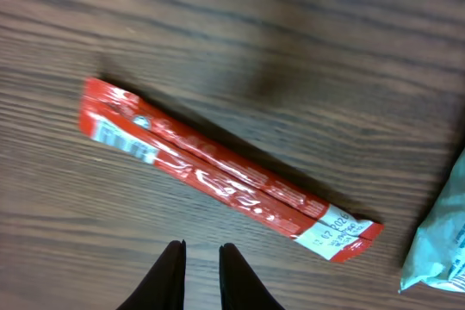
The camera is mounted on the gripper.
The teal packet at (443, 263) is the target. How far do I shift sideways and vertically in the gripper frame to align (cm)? 10.4 cm right, 2.2 cm down
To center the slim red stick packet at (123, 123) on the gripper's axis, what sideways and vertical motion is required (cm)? 3.7 cm left, 3.0 cm up
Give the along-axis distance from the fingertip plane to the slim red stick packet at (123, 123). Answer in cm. 5.1 cm
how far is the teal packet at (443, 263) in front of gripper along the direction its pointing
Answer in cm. 1.8 cm
